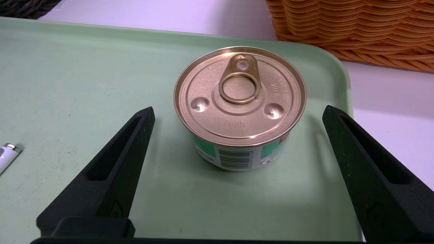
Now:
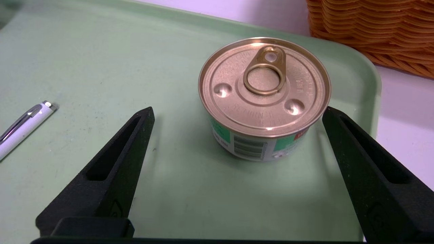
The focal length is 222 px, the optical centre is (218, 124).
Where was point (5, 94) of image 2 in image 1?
out of view
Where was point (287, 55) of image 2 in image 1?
[258, 61]
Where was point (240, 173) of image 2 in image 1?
[231, 186]
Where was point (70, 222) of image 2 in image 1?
on the gripper
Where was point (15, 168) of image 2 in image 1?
out of view
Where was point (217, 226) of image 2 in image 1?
out of view
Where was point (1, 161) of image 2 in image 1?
out of view
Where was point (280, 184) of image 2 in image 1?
[272, 191]
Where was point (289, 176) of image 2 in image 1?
[280, 181]
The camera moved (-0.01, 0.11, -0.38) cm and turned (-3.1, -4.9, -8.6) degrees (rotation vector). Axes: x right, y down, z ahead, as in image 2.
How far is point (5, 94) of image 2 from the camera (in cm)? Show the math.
Match in image 1: out of view, so can't triangulate
Depth ~ 17.9 cm
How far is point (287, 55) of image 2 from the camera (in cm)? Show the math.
Match in image 1: (258, 61)
Lens distortion: small
Corrected for the turn = (258, 61) rotated by (3.1, 4.9, 8.6) degrees = (289, 55)
Disparity in x = 289 - 287 = 2 px, too small to triangulate
Depth ~ 12.3 cm
